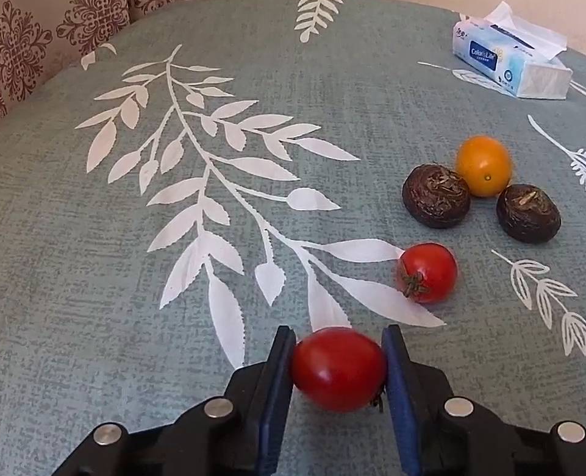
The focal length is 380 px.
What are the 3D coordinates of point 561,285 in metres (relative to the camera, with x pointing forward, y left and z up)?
(0.162, -0.142, -0.026)

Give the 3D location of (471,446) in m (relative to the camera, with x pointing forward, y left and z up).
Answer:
(0.058, -0.033, -0.040)

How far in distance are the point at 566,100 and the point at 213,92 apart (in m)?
0.38

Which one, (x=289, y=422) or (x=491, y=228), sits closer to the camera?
(x=289, y=422)

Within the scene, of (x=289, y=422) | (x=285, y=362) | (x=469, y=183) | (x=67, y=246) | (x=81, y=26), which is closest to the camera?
(x=285, y=362)

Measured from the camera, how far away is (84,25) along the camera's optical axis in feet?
1.35

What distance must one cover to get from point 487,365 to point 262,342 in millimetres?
94

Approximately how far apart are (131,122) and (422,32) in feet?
1.21

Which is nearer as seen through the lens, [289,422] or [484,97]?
[289,422]

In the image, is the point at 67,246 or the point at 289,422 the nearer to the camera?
the point at 289,422

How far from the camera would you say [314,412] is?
0.12m

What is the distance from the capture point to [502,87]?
0.33 m

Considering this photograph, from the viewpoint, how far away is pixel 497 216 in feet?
0.63

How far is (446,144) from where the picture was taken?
247 millimetres

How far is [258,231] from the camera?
0.616 feet

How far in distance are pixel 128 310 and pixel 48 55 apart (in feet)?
1.53

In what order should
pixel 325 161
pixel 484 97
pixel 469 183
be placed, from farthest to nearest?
pixel 484 97 → pixel 325 161 → pixel 469 183

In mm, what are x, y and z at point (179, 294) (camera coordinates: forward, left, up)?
(161, 51, -25)

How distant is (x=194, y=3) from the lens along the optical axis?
1.515ft

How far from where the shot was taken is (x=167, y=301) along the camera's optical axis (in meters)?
0.16

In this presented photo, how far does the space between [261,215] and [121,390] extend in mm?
111

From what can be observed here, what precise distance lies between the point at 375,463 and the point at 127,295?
12.4 centimetres

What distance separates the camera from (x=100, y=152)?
228mm
